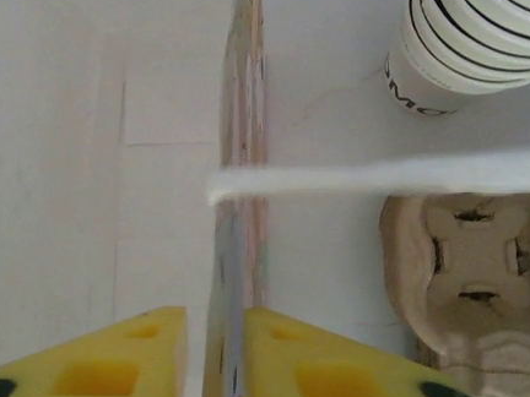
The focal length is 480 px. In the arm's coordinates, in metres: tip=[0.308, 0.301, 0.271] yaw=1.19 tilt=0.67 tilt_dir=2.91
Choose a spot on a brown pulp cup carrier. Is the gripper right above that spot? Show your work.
Brown pulp cup carrier: at (496, 275)
Going straight down, the gripper lands at: (255, 275)
Error right in the image ≈ 0.143 m
Error up in the image ≈ 0.004 m
Image right, in the arm's axes = (cos(yaw), sin(yaw)) = (cos(1.19), sin(1.19)) = (0.372, 0.928)
Image up, in the arm's axes = (-sin(yaw), cos(yaw)) = (-0.928, 0.372)
Move = error right * image right + error up * image up = 0.143 * (0.372, 0.928) + 0.004 * (-0.928, 0.372) = (0.049, 0.134) m
Goal = tip + move = (0.308, 0.301) + (0.049, 0.134) = (0.357, 0.435) m
Distance to move = sqrt(0.049^2 + 0.134^2) = 0.143 m
Lined up (within 0.02 m)? 0.143 >= 0.02, so no
